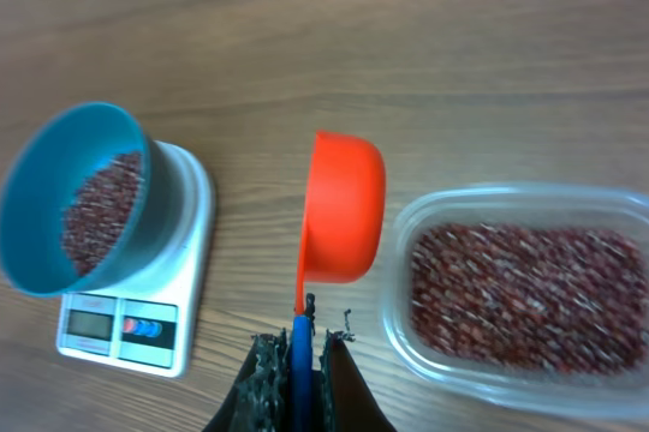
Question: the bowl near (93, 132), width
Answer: The bowl near (93, 132): about 16.7 centimeters.

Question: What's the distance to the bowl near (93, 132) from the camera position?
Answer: Close to 36.9 centimeters.

